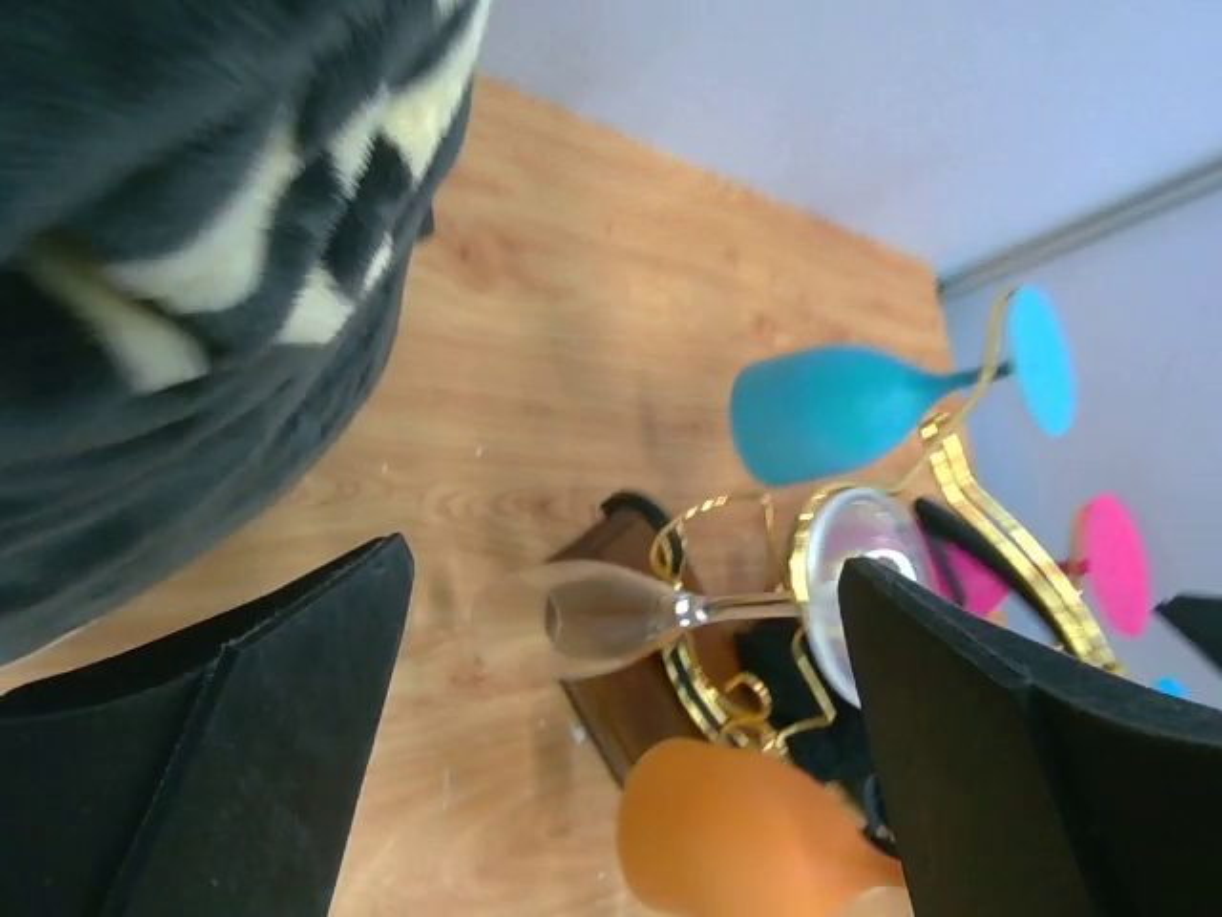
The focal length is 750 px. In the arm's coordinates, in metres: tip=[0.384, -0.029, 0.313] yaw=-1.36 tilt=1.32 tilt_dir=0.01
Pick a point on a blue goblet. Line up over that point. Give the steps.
Blue goblet: at (821, 411)
Where the gripper would land: (259, 667)
Gap right in the picture: about 0.228 m
Gap up in the picture: about 0.148 m
Picture right, in the arm's axes = (cos(yaw), sin(yaw)) = (cos(-1.36), sin(-1.36)) = (0.209, -0.978)
Picture up, in the arm's axes = (-sin(yaw), cos(yaw)) = (0.978, 0.209)
Move = gap right * picture right + gap up * picture up = 0.228 * (0.209, -0.978) + 0.148 * (0.978, 0.209) = (0.192, -0.192) m
New position = tip + move = (0.384, -0.029) + (0.192, -0.192) = (0.576, -0.221) m
Distance to move = sqrt(0.192^2 + (-0.192)^2) = 0.272 m
Lined up before the move (within 0.02 m)? 0.272 >= 0.02, so no
